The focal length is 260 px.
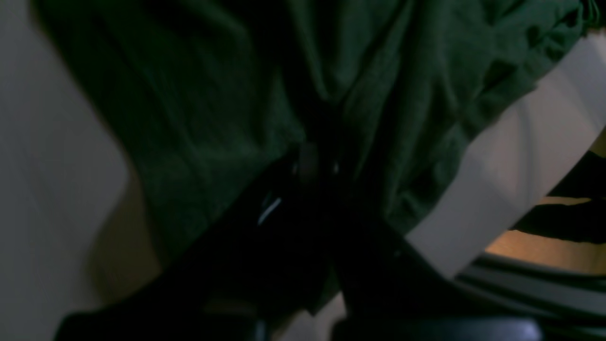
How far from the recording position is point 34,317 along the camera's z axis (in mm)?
84

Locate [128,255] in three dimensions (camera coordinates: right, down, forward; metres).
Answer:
(-0.069, 0.032, 0.098)

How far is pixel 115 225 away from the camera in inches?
3.82

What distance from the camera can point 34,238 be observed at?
84 mm

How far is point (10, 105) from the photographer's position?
0.080 metres

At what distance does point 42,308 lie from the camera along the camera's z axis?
0.085m

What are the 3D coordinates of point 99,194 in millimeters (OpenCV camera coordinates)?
(-78, 8, 95)

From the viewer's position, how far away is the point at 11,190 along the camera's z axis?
0.081 metres

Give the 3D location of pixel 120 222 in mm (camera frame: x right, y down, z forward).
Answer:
(-71, 19, 98)

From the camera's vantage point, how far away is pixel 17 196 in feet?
0.269

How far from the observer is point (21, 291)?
8.3 cm

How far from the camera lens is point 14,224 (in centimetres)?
8.1
